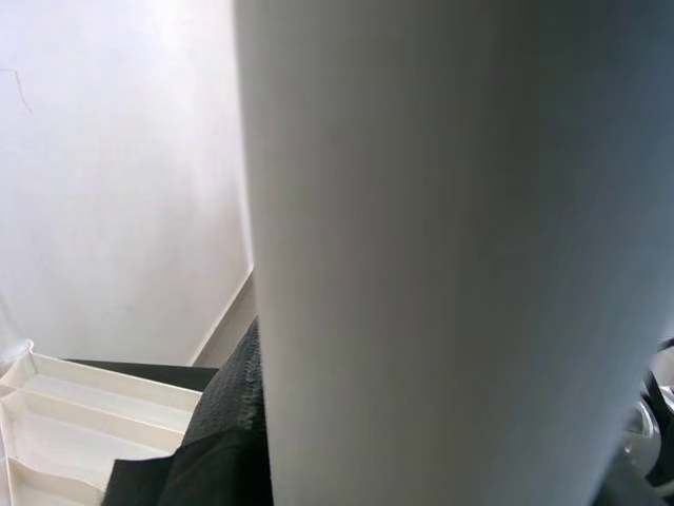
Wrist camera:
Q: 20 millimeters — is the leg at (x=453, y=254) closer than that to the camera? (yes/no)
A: no
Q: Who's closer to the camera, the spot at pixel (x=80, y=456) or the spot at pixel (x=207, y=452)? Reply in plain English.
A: The spot at pixel (x=207, y=452) is nearer.
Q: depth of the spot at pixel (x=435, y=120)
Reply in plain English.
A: Approximately 45 millimeters.
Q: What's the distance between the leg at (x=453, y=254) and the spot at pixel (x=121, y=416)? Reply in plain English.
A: Straight line: 524 millimeters.
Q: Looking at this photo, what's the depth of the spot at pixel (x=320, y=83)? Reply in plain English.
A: Depth: 55 millimeters.
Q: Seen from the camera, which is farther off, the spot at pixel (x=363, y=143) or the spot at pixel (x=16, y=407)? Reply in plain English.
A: Farther: the spot at pixel (x=16, y=407)
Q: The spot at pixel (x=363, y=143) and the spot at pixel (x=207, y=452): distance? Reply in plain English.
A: It comes to 46 millimeters.
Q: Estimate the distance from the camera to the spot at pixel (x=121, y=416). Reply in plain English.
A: Somewhere near 469 millimeters.
